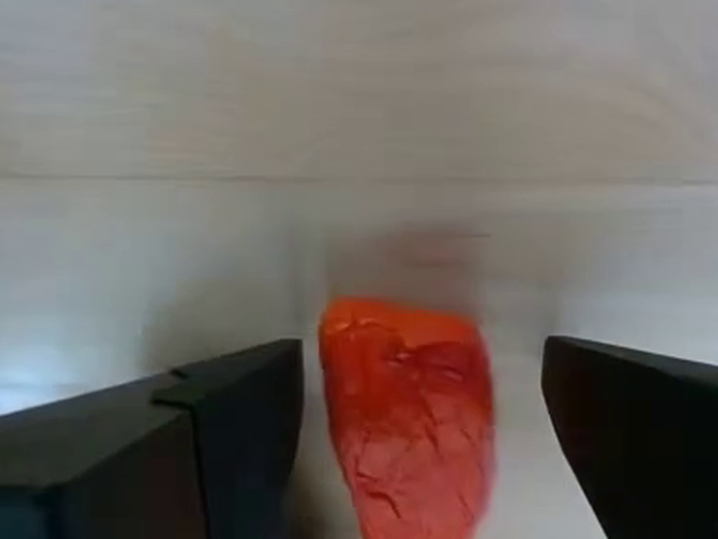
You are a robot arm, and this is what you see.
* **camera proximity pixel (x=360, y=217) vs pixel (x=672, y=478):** pixel (x=672, y=478)
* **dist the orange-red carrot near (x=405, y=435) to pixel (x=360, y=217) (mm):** 38
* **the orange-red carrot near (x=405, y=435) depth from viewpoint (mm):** 105
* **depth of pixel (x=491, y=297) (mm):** 110
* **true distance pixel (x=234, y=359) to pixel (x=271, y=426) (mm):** 16
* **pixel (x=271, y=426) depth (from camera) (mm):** 86
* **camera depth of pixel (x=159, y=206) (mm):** 100
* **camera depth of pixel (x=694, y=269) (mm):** 103
